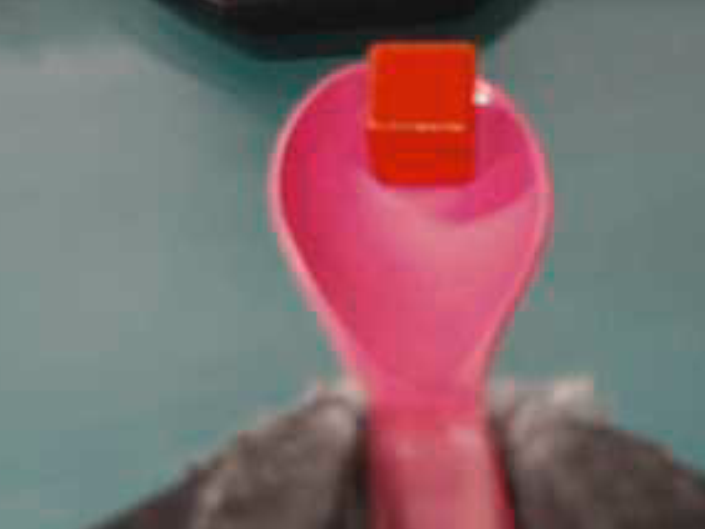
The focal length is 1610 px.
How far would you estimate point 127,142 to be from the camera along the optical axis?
1.995ft

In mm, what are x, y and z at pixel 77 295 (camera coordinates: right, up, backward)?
(-92, -10, -541)

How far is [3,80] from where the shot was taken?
64.3 cm

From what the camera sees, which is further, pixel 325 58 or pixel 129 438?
pixel 325 58

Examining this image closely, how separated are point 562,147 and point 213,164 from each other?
128 mm

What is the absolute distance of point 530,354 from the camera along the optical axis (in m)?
0.510

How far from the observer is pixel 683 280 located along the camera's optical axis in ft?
1.754

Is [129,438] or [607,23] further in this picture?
[607,23]

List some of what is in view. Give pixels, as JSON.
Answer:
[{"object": "scoop", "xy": [416, 250]}, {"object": "block", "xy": [421, 114]}]

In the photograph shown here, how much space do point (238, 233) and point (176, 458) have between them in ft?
0.355

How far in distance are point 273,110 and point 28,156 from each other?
0.309 ft

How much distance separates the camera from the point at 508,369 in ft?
1.659

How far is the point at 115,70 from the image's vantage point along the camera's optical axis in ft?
2.120

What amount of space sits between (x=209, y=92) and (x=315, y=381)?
6.65 inches

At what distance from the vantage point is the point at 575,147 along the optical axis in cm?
59.4

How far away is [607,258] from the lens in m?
0.545

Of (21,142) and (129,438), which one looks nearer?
(129,438)

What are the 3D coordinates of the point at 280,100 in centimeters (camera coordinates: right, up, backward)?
(-2.8, 6.3, -62.5)
